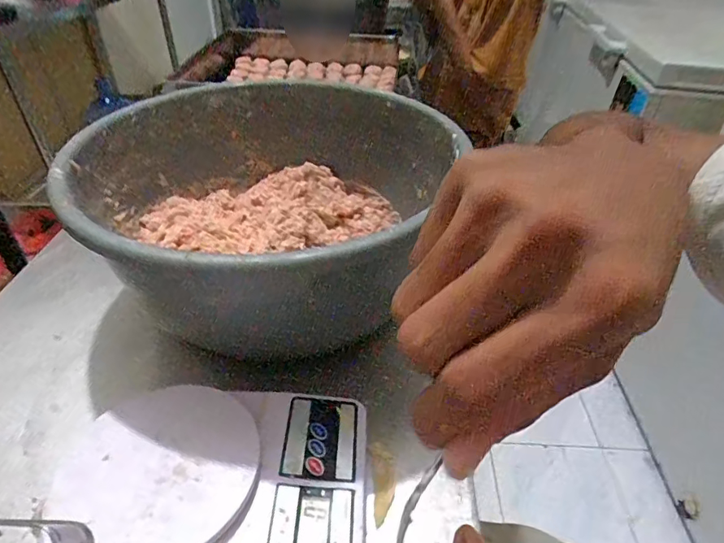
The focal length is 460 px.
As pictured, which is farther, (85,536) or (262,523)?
(262,523)

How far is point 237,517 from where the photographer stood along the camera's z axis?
306 mm

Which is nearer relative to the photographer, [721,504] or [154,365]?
[154,365]

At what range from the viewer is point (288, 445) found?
35.4 cm

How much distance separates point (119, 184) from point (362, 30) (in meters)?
0.689

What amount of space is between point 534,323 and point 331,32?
42.99 inches

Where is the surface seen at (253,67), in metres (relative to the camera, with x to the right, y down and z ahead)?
(-0.228, -0.431, 0.982)

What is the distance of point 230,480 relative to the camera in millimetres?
318

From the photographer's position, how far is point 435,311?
5.76 inches

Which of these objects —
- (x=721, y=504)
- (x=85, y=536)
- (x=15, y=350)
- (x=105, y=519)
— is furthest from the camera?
(x=721, y=504)

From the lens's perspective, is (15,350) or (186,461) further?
(15,350)

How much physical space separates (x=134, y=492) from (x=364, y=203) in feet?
1.255

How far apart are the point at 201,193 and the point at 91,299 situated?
0.180m

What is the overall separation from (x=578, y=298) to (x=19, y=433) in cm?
44.4

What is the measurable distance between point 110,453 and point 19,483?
3.39 inches

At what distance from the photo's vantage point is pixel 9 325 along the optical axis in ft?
1.550

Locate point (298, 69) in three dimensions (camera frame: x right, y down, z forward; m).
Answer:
(-0.137, -0.437, 1.003)

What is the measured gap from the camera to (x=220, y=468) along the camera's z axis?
0.324m

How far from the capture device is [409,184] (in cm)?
54.9

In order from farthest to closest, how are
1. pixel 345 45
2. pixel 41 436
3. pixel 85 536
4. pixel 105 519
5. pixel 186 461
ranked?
pixel 345 45
pixel 41 436
pixel 186 461
pixel 105 519
pixel 85 536

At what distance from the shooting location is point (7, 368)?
437 mm

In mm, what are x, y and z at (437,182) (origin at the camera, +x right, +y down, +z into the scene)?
(83, -98, 512)

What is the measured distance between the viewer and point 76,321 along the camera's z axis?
18.49 inches
